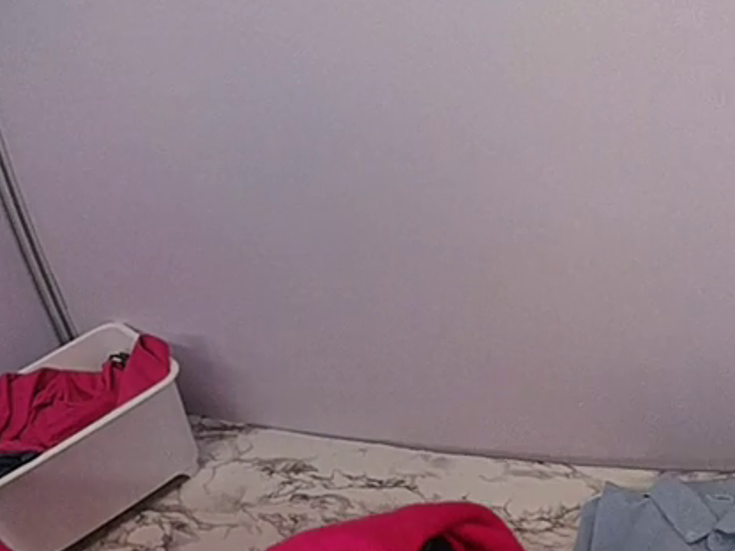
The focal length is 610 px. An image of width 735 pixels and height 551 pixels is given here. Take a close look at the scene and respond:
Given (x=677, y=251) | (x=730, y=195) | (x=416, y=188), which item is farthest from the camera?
(x=416, y=188)

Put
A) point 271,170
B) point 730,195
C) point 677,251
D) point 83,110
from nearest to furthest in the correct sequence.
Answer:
point 730,195
point 677,251
point 271,170
point 83,110

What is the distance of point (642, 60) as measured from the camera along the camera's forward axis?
46.4 cm

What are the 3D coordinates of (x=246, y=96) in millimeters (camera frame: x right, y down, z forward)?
(-133, -196, 640)

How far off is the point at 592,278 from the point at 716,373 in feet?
0.580

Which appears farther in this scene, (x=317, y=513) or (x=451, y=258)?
(x=317, y=513)

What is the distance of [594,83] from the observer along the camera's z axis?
49.1 centimetres

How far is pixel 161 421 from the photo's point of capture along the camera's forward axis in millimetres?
747

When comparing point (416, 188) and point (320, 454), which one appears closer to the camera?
point (416, 188)

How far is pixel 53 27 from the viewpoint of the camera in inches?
27.73

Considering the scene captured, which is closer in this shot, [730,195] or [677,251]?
[730,195]

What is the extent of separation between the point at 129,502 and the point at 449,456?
43.1cm

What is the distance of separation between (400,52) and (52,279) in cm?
73.8

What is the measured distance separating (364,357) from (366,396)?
0.206 ft

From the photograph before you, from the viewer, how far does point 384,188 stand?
0.627m

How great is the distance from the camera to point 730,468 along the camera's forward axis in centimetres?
60.8

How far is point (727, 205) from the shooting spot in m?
0.489

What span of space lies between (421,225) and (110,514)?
55.2 centimetres

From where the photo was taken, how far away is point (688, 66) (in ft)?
1.472

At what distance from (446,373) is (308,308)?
185 millimetres

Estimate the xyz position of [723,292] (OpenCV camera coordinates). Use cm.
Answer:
(34.7, 1.7, 52.6)

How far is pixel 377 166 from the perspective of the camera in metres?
0.619

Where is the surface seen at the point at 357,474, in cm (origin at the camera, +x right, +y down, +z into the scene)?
(-1.3, 25.6, 76.0)
